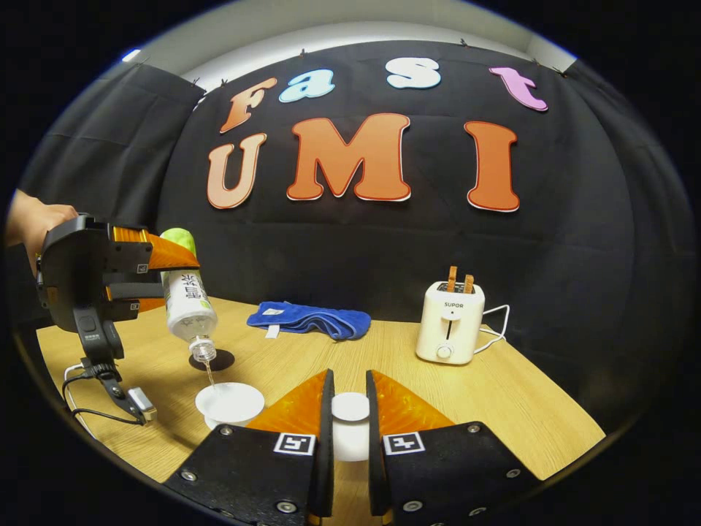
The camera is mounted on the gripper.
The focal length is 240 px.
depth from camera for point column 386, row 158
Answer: Approx. 53.1 cm.
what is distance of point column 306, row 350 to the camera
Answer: Approx. 44.5 cm.
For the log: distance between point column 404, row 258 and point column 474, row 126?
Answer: Approx. 45.1 cm.
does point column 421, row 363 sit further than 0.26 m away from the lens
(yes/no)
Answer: Yes.
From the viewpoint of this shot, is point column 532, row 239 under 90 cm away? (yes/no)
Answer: Yes.
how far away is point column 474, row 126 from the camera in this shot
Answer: Approx. 43.7 cm.
